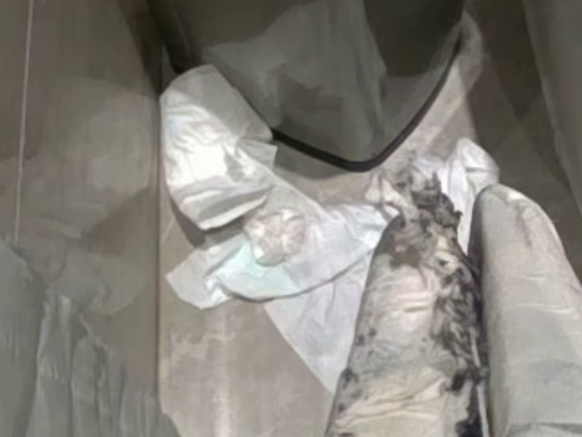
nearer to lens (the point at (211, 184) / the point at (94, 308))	The point at (94, 308)
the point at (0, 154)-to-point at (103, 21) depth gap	8.3 inches
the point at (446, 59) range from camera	32.0 inches
